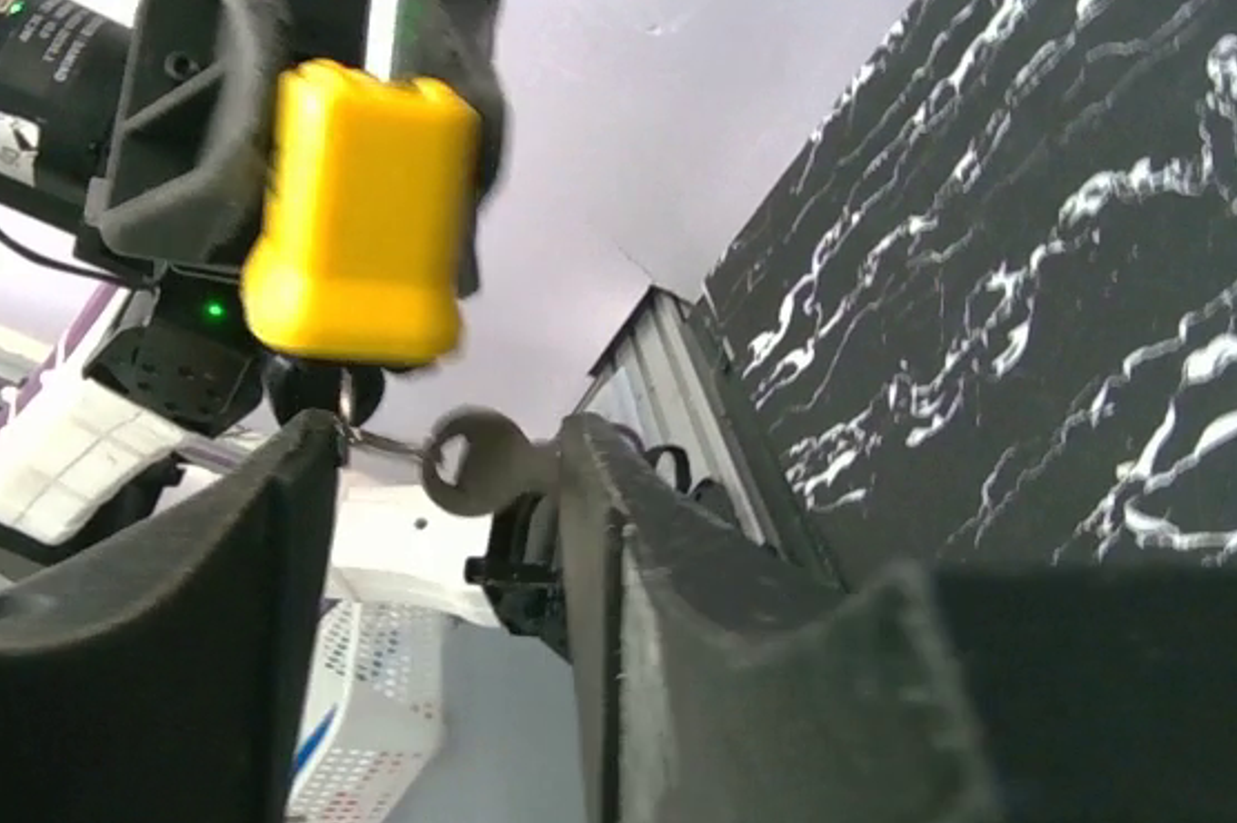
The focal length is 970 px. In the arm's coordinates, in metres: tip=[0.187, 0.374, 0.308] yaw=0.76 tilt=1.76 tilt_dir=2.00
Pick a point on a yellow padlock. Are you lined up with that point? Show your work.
Yellow padlock: at (345, 285)
Where the gripper would land if lowered vertically: right of the picture
Error right in the picture ≈ 0.022 m, ignoring height (the point only appears left of the landing spot because of the viewpoint)
Error up in the picture ≈ -0.014 m
Picture right, in the arm's axes = (cos(yaw), sin(yaw)) = (cos(0.76), sin(0.76)) = (0.725, 0.689)
Picture up, in the arm's axes = (-sin(yaw), cos(yaw)) = (-0.689, 0.725)
Move = error right · picture right + error up · picture up = 0.022 · (0.725, 0.689) + (-0.014) · (-0.689, 0.725) = (0.026, 0.005) m
Goal = tip + move = (0.187, 0.374) + (0.026, 0.005) = (0.213, 0.379) m
Distance to move = √(0.026² + 0.005²) = 0.026 m
Lined up (within 0.02 m)? 0.026 ≥ 0.02, so no
